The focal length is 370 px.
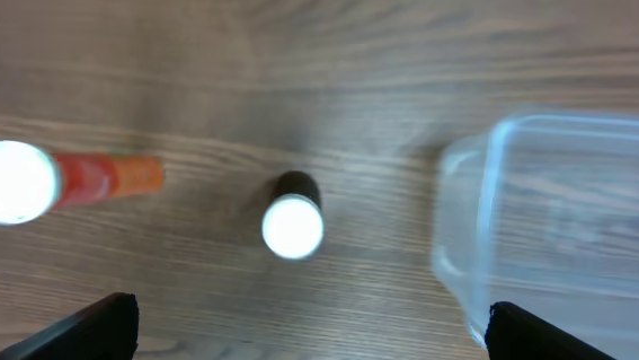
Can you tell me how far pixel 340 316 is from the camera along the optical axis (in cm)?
29.0

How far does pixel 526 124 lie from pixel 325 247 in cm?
18.7

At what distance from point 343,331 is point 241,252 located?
102mm

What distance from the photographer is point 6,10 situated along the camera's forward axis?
0.28m

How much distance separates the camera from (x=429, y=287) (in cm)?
29.2

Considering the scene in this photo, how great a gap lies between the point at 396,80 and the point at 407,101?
0.059 ft

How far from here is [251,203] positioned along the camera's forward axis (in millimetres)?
285

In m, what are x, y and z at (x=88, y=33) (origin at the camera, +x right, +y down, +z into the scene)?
(-0.179, -0.113, 0.278)

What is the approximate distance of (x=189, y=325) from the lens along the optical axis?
28.6cm

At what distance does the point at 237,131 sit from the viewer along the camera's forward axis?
284mm

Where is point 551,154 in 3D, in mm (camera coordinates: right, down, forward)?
(184, -21, 293)

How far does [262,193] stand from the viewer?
0.28 meters

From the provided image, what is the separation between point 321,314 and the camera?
290 millimetres

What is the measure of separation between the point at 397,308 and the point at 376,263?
4.0 cm

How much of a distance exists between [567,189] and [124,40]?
0.37 m

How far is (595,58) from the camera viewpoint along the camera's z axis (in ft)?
0.96

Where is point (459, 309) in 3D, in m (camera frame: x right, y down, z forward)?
(0.112, 0.104, 0.294)

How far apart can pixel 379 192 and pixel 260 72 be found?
0.429 ft
